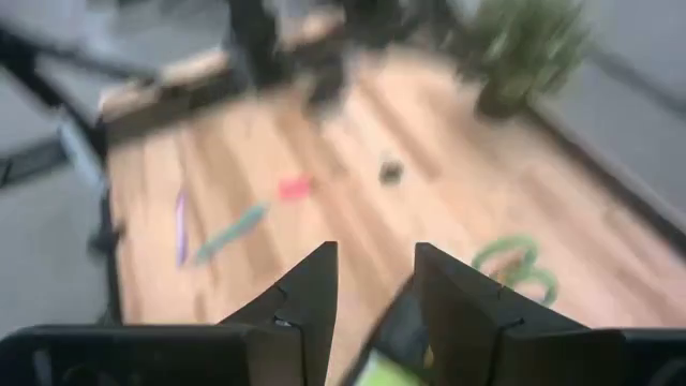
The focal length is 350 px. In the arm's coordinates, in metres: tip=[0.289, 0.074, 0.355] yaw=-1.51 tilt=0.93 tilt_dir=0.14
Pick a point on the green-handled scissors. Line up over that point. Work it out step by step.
Green-handled scissors: at (520, 271)
Going straight down, the gripper lands at: (382, 373)
Gap right in the image ≈ 0.195 m
Gap up in the image ≈ 0.124 m
Image right, in the arm's axes = (cos(yaw), sin(yaw)) = (cos(-1.51), sin(-1.51)) = (0.061, -0.998)
Image up, in the arm's axes = (-sin(yaw), cos(yaw)) = (0.998, 0.061)
Move = gap right · image right + gap up · image up = 0.195 · (0.061, -0.998) + 0.124 · (0.998, 0.061) = (0.136, -0.187) m
Goal = tip + move = (0.289, 0.074) + (0.136, -0.187) = (0.425, -0.113) m
Length of the move = √(0.136² + (-0.187)²) = 0.231 m
Lined up before moving (within 0.02 m)? 0.231 ≥ 0.02, so no
